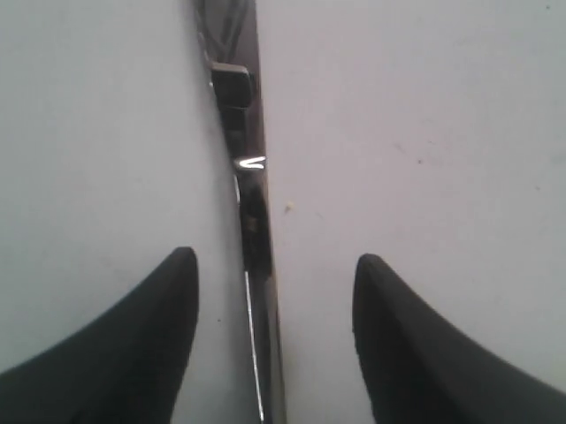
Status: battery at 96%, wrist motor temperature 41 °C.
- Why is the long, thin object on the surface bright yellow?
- It isn't bright yellow; it is dark and shiny.
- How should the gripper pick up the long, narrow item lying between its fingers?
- Close the fingers gently on its narrow sides and lift slowly, in case it is slippery or has a sharp edge.
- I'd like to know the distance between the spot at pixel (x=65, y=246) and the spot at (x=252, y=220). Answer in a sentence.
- The Euclidean distance from the spot at pixel (x=65, y=246) to the spot at (x=252, y=220) measures 2.4 in.
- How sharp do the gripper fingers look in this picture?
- Blurry and out of focus
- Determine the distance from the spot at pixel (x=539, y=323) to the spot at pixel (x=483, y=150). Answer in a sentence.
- Measured point to point, the spot at pixel (x=539, y=323) and the spot at pixel (x=483, y=150) are 3.0 in apart.
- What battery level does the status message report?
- The battery is at 96%.
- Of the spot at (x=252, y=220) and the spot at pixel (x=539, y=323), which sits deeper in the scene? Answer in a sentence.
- Of the two, the spot at (x=252, y=220) and the spot at pixel (x=539, y=323), the farther is the spot at pixel (x=539, y=323).
